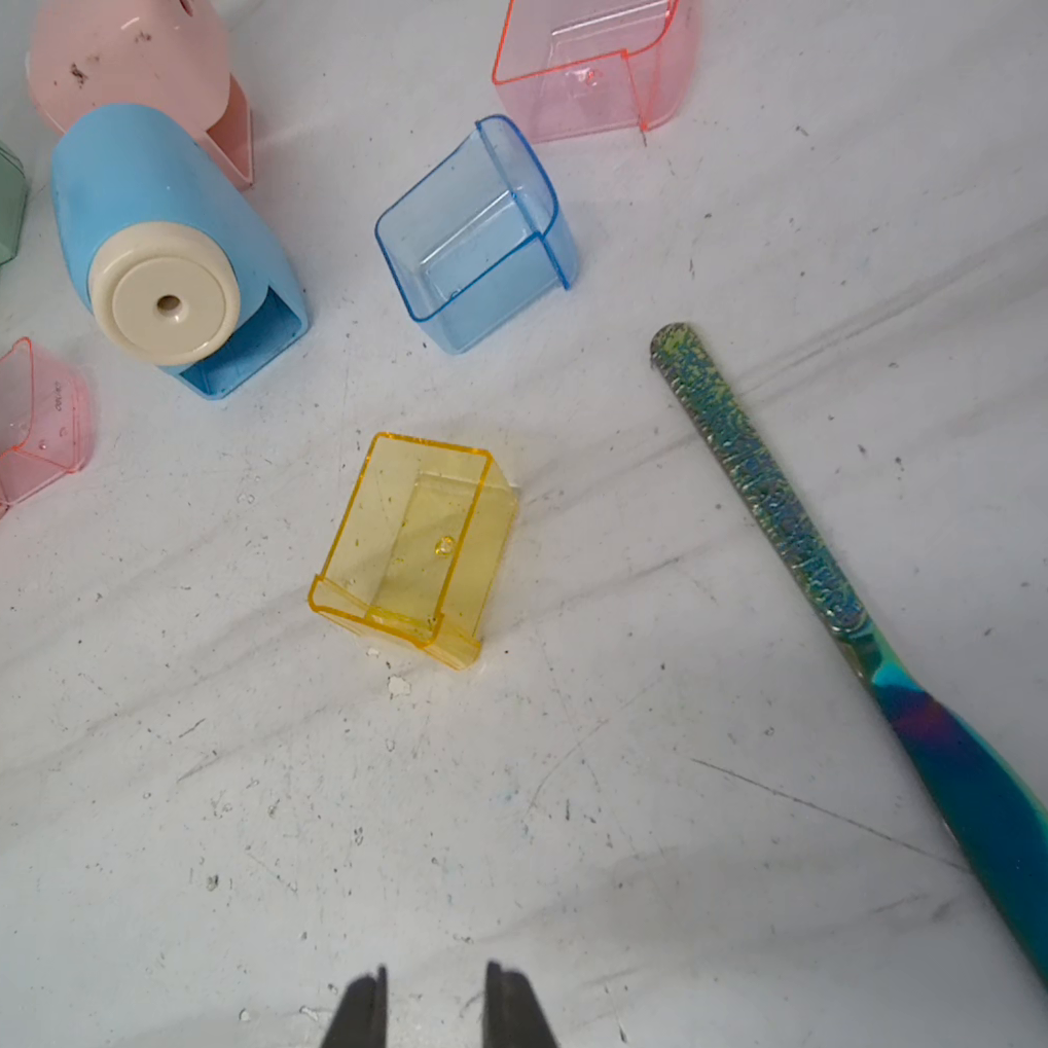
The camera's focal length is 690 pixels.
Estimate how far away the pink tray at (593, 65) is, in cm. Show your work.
True size ≈ 7.9 cm
Edge pixels: (493, 71), (694, 71)
Size in pixels = 694 - 493 = 201 px
Distance from the camera = focal length · true size / size in pixels = 690 · 7.9 / 201 = 27.1 cm
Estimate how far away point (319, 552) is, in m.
0.261
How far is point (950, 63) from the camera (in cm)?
20.5
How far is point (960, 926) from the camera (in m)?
0.163
